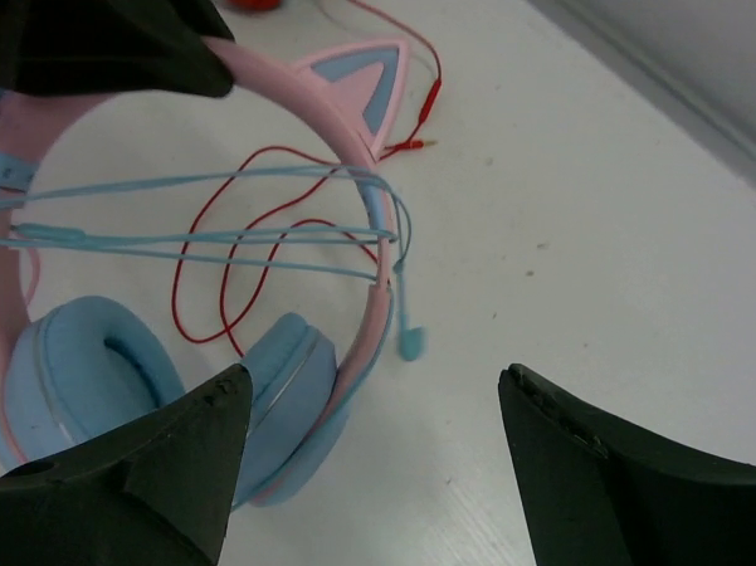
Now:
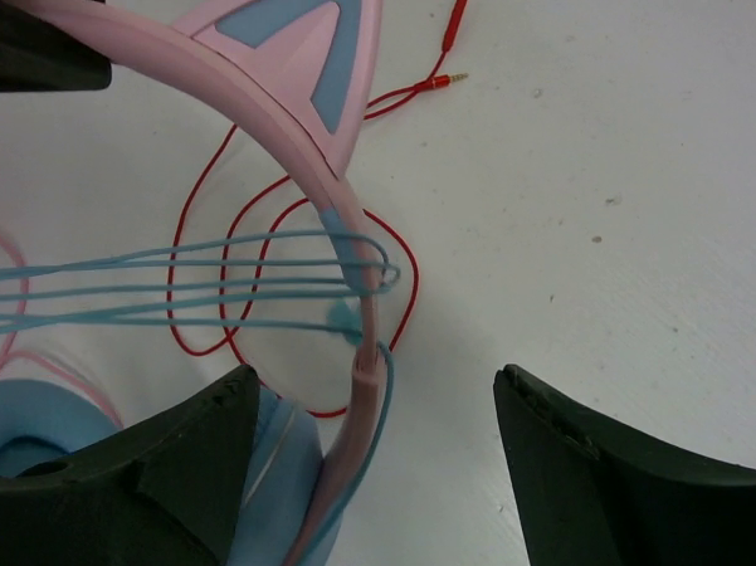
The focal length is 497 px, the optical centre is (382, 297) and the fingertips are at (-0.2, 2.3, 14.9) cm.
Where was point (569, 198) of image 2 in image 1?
[510, 240]
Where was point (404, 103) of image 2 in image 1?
[387, 157]
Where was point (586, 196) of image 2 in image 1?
[523, 240]
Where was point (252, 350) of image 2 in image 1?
[249, 342]
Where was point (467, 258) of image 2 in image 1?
[430, 280]
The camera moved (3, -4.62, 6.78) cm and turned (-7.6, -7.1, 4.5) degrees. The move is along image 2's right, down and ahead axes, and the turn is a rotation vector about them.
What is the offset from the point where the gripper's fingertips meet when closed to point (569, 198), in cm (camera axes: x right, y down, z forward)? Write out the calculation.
In image 1: (510, 240)
Lens distortion: small
With the camera's turn undone = (510, 240) rotated by (7.6, 7.1, -4.5) degrees = (575, 155)
Parallax in y = 155 - 198 = -43 px
Pixels from centre = 155 - 297 = -142 px
Depth = (focal length * move down - pixels from centre * move ahead) / parallax = (497 * (-4.62) - (-142) * 6.78) / (-43) = (-2296.14 - (-962.76)) / (-43) = -1333.38 / (-43) = 31.0 cm
Right of the camera = (x - centre x) * depth / focal length = (569 - 382) * 31.0 / 497 = 11.7 cm
Down from the camera = (y - centre y) * depth / focal length = (198 - 297) * 31.0 / 497 = -6.2 cm
From the fingertips = (right, down, depth) - fingertips = (11.7, -6.2, 31.0) - (-0.2, 2.3, 14.9) = (11.9, -8.5, 16.1) cm
Would the fingertips close on that exact spot? no
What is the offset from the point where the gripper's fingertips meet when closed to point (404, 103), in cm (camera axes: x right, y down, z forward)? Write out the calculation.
In image 1: (387, 157)
Lens distortion: small
With the camera's turn undone = (387, 157) rotated by (7.6, 7.1, -4.5) degrees = (436, 79)
Parallax in x = 436 - 404 = 32 px
Pixels from centre = 436 - 382 = 54 px
Depth = (focal length * move right - pixels from centre * move ahead) / parallax = (497 * 3 - 54 * 6.78) / 32 = (1491 - 366.12) / 32 = 1124.88 / 32 = 35.2 cm
Right of the camera = (x - centre x) * depth / focal length = (404 - 382) * 35.2 / 497 = 1.6 cm
Down from the camera = (y - centre y) * depth / focal length = (103 - 297) * 35.2 / 497 = -13.7 cm
From the fingertips = (right, down, depth) - fingertips = (1.6, -13.7, 35.2) - (-0.2, 2.3, 14.9) = (1.8, -16.0, 20.3) cm
Would the fingertips close on that exact spot? no
